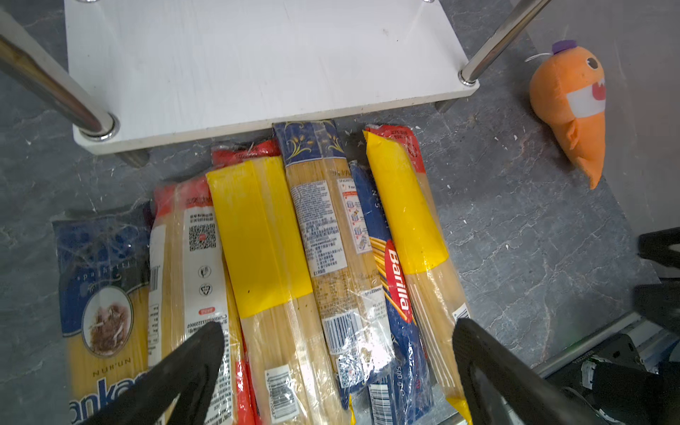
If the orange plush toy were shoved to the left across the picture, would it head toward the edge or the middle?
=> the middle
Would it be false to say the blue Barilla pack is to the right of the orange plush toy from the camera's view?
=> yes
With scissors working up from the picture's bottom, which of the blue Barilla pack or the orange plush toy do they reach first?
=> the blue Barilla pack
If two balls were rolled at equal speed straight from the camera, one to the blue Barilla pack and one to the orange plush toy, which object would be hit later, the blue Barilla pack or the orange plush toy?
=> the orange plush toy
